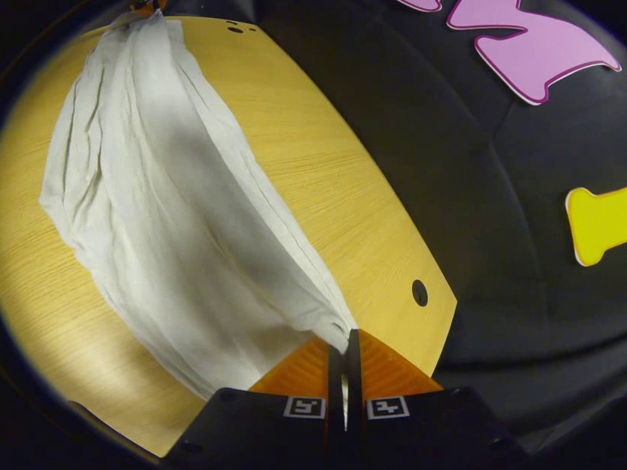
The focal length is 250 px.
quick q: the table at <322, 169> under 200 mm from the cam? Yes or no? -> No
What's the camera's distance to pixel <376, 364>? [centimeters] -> Somewhere near 9.2 cm.
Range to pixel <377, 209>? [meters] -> It's about 0.390 m away.
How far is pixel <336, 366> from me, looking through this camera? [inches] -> Its depth is about 3.7 in.
